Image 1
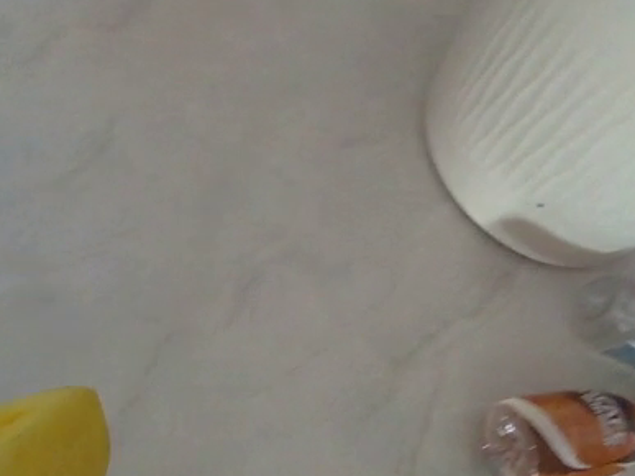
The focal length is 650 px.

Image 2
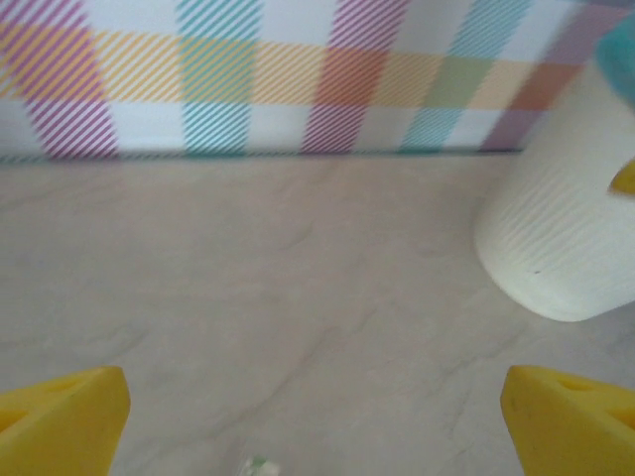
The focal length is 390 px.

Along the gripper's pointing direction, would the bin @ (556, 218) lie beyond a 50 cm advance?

No.

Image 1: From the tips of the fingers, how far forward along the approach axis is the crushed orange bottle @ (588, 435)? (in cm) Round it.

21 cm.

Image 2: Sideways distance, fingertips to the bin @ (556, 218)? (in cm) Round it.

27 cm right.

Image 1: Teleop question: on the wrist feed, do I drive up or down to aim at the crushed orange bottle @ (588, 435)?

Down.

